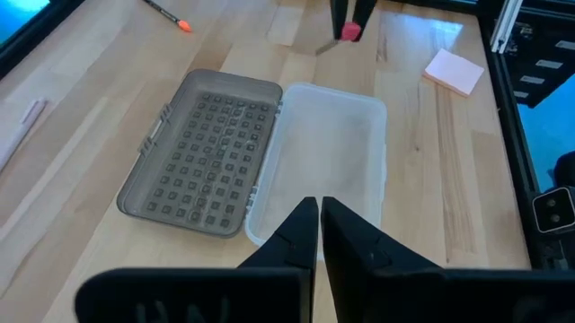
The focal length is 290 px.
Operator: Relative to the lid, is the gripper positioned on the left or the right in this image?
Robot: right
Operator: To reach the lid, does the case near (325, 154) need to go left or right, judging by the image?
Robot: left
